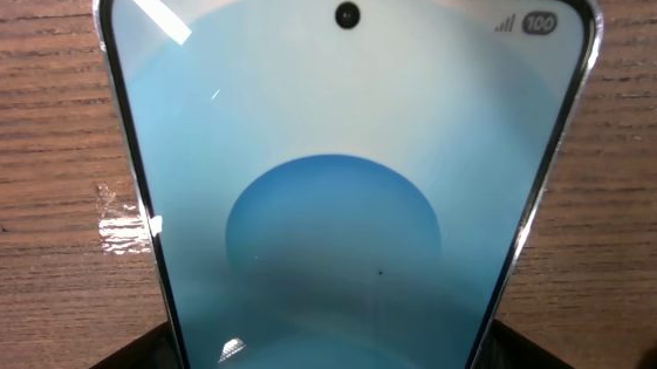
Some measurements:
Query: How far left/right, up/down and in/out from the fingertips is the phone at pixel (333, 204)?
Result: right by 0.0 in, then up by 1.6 in, then back by 0.3 in
